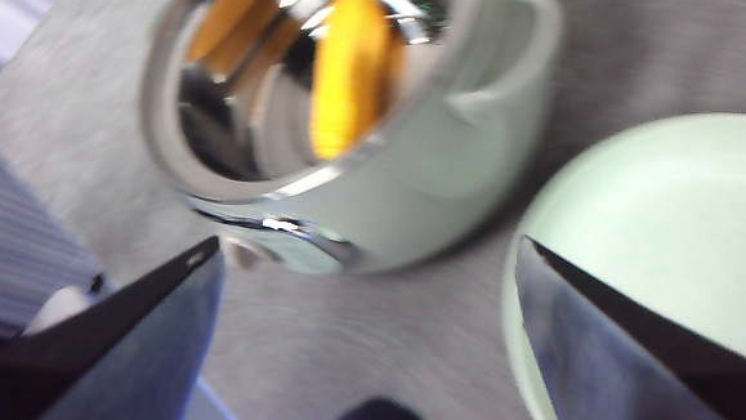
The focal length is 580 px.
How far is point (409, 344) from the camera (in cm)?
35.9
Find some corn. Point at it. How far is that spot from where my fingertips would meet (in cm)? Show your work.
Where the fingertips would meet: pixel (370, 250), depth ≈ 13.4 cm
Corn: pixel (347, 76), depth ≈ 36.9 cm
Forward = object depth - fingertip depth = 36.9 - 13.4 = 23.5 cm
Right of the fingertips ≈ -1.5 cm
Down from the fingertips ≈ -6.6 cm
Distance = √(forward² + right² + down²) = √(23.5² + (-1.5)² + (-6.6)²) = 24.5 cm
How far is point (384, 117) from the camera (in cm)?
26.4
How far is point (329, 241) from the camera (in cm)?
30.6
